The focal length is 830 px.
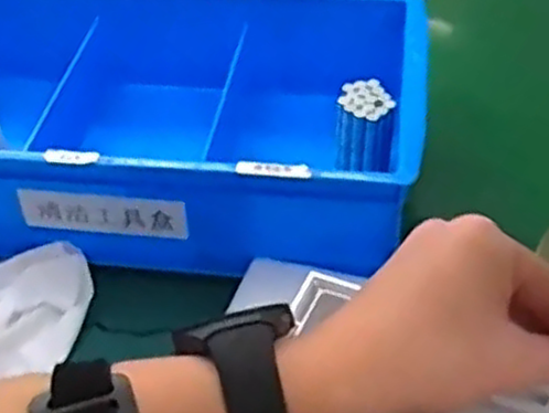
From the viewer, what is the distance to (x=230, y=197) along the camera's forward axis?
0.454m

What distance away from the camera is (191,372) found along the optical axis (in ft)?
0.975

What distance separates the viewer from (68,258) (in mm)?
495

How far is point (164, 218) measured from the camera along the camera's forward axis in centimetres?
47.1

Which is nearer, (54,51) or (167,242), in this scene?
(167,242)

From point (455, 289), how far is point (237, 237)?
0.172m

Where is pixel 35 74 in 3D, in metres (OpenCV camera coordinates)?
(-0.175, -0.097, 0.601)

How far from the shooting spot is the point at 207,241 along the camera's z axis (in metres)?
0.478

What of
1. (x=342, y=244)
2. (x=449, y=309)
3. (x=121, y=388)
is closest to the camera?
(x=121, y=388)

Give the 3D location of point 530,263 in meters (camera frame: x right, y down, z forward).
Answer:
(0.101, 0.023, 0.338)

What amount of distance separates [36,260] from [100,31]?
0.186 metres

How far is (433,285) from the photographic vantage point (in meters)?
0.325

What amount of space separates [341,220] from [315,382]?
6.21 inches

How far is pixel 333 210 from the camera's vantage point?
1.459 feet

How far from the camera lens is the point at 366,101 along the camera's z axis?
51.0 centimetres

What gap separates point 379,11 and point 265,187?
0.191 meters

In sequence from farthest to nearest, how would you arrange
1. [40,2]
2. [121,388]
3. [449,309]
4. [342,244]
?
[40,2] → [342,244] → [449,309] → [121,388]

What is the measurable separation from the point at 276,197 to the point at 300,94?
0.567 feet

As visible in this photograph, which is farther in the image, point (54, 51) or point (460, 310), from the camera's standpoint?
point (54, 51)

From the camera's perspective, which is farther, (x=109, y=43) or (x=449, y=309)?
(x=109, y=43)

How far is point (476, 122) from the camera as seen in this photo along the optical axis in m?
1.137

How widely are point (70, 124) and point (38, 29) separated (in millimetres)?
72

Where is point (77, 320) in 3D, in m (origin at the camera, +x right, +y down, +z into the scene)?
(-0.112, 0.065, 0.469)
